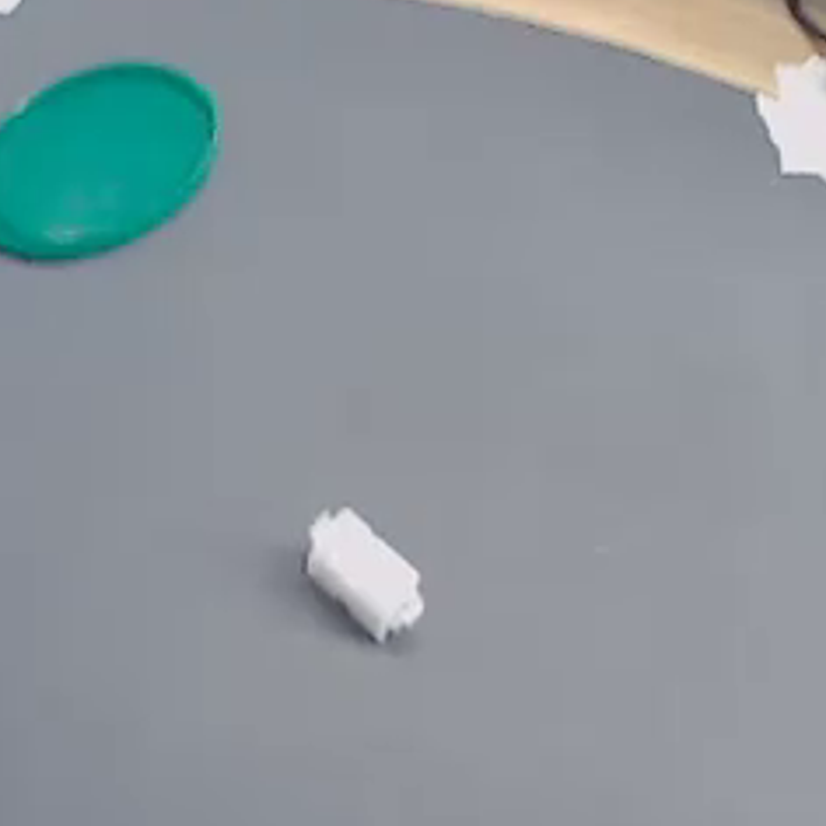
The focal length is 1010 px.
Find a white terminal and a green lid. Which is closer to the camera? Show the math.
White terminal: at (369, 579), depth: about 21.4 cm
Green lid: at (92, 162), depth: about 25.9 cm
Comparison: 21.4 < 25.9
Answer: white terminal
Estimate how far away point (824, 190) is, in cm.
31.8
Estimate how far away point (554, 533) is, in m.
0.25
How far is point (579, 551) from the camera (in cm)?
24.7
